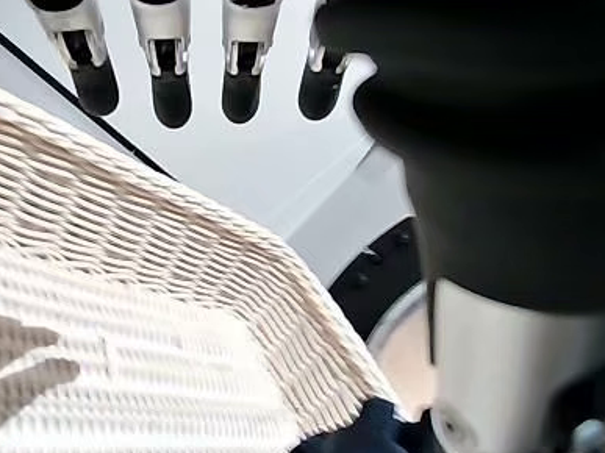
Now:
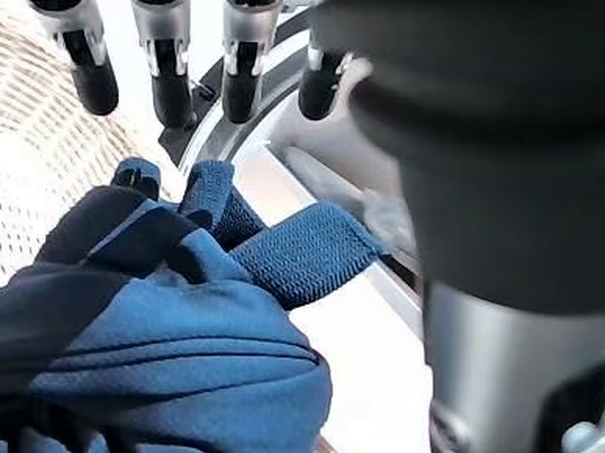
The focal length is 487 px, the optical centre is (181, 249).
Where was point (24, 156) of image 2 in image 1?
[238, 330]
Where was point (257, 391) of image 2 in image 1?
out of view
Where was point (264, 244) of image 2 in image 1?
out of view
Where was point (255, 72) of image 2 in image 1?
on the gripper
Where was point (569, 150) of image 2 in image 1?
on the gripper
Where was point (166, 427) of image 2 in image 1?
out of view
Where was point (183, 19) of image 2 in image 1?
on the gripper
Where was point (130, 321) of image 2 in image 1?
out of view
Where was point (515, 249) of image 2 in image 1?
on the gripper
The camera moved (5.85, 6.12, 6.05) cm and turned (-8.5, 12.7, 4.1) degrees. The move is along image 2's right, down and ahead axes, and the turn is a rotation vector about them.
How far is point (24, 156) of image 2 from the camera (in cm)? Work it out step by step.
In image 1: (238, 330)
Lens distortion: small
Without the rotation = (238, 330) rotated by (8.5, -12.7, -4.1) degrees = (132, 256)
Shift in x = 132 - 24 = 108 px
Pixels from centre = 132 - 181 = -49 px
Depth = (focal length · move right - pixels from centre · move ahead) / shift = (487 · 5.85 - (-49) · 6.05) / 108 = (2848.95 - (-296.45)) / 108 = 3145.4 / 108 = 29.1 cm
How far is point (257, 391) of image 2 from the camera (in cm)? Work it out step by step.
In image 1: out of view, so can't triangulate
Estimated depth ≈ 13.8 cm
